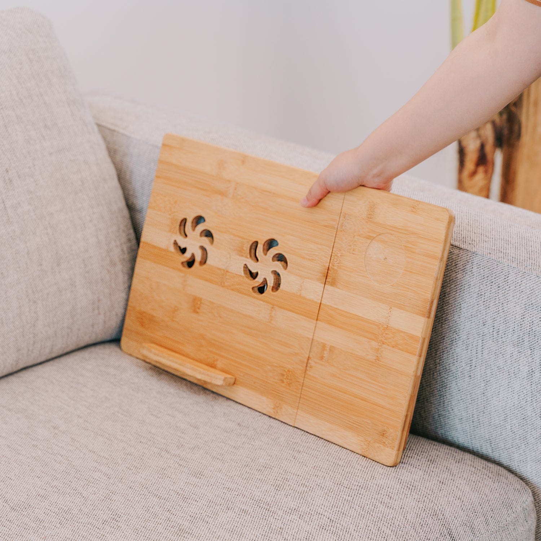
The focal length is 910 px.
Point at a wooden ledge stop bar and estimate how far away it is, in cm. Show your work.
Position in the image: (184, 365)
Opposite edges: (140, 349), (232, 384)
Span in the image = √((232 − 140)² + (384 − 349)²) = 98 px
Real span ≈ 14.2 cm
Depth = focal length × real span / span in the image = 910 × 14.2 / 98 = 131.9 cm
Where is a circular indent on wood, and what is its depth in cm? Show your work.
Position in the image: (385, 259)
Opposite edges: (382, 285), (388, 233)
Span in the image = √((388 − 382)² + (285 − 233)²) = 52 px
Real span ≈ 6.9 cm
Depth = focal length × real span / span in the image = 910 × 6.9 / 52 = 120.8 cm
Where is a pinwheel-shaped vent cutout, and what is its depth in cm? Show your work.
Position in the image: (268, 264)
Opposite edges: (264, 292), (267, 238)
Span in the image = √((267 − 264)² + (292 − 238)²) = 54 px
Real span ≈ 7.6 cm
Depth = focal length × real span / span in the image = 910 × 7.6 / 54 = 128.1 cm
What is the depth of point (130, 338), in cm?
139.3
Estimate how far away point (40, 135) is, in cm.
130.5
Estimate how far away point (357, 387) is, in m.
1.207
